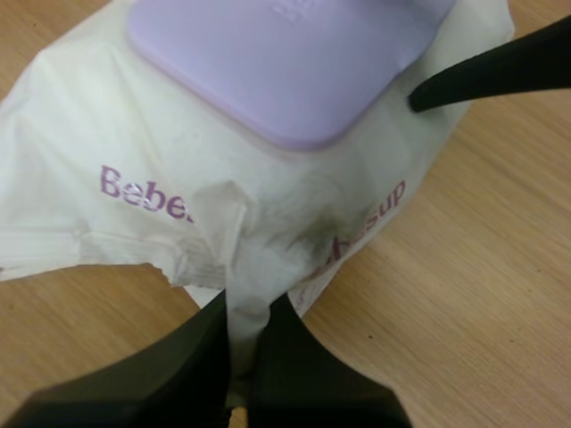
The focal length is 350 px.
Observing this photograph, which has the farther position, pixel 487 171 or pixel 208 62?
pixel 487 171

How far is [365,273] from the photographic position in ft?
0.519

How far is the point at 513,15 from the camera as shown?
0.834 feet

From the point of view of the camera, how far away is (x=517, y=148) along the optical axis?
203mm

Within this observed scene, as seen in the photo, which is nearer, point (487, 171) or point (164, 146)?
point (164, 146)

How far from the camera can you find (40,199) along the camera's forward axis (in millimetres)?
117

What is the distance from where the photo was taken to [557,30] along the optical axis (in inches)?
2.92

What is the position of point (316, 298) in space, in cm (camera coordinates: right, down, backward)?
(1.0, 3.6, -14.8)

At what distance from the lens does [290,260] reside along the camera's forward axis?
0.096m

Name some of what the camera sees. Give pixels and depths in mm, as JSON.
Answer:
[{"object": "wet wipes pack", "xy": [99, 117], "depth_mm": 96}]

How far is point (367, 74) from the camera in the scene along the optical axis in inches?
3.66

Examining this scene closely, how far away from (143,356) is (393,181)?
81 mm

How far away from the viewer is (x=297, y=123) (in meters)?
0.085

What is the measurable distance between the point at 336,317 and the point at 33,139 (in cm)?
12.7

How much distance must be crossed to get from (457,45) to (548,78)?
5.1 cm

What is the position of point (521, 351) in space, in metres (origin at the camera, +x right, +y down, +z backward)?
(0.104, 0.063, -0.155)

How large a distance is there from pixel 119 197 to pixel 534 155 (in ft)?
0.725
